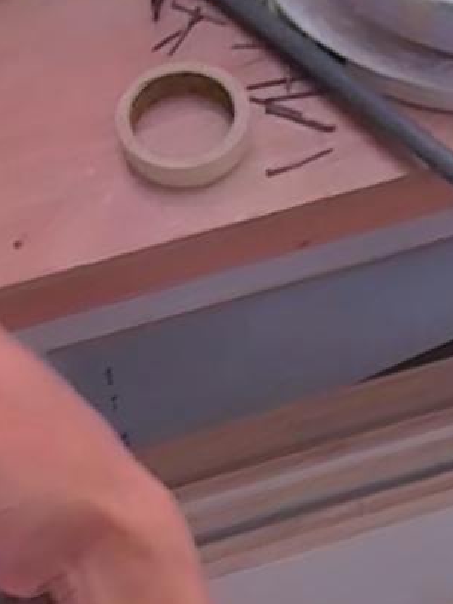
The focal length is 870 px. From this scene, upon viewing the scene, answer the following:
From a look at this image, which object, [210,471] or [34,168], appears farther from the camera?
[210,471]

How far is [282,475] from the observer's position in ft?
3.269

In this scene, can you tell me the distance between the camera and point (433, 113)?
0.633 m

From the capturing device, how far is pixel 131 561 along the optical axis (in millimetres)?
297

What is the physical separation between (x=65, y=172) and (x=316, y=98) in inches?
7.59

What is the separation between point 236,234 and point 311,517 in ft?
1.557

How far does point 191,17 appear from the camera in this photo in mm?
681

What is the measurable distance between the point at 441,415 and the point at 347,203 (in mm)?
470

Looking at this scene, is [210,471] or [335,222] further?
[210,471]

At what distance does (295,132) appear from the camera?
631mm

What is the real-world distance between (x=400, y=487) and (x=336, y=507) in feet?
0.243

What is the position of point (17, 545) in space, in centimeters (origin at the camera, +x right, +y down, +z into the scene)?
(-6.7, 7.7, 28.3)

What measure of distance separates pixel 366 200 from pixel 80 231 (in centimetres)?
20.6

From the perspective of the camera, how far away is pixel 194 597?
11.67 inches

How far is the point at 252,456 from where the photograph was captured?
0.999 meters

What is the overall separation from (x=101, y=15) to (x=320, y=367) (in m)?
0.667

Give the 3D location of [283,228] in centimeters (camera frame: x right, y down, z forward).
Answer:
(4.1, -5.4, 63.3)

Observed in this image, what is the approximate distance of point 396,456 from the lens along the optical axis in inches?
39.59

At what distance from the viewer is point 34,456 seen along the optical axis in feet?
0.918

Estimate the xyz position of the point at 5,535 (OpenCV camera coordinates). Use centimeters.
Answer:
(-7.0, 7.2, 27.8)
